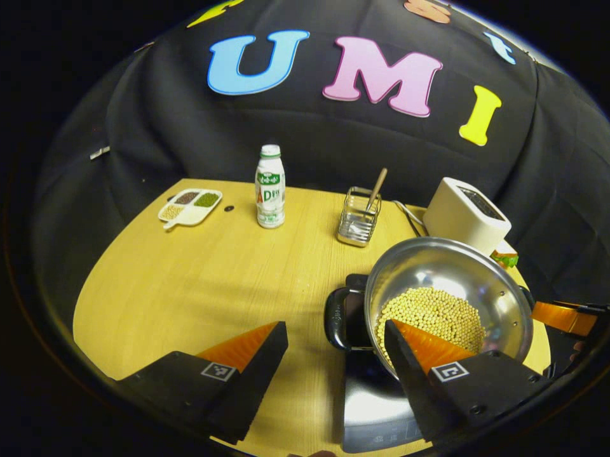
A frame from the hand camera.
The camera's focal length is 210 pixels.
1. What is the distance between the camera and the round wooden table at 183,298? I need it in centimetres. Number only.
30.2
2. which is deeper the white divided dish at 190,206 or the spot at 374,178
spot at 374,178
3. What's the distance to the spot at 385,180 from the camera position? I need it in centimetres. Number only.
66.9
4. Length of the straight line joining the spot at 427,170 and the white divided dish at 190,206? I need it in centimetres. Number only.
78.4
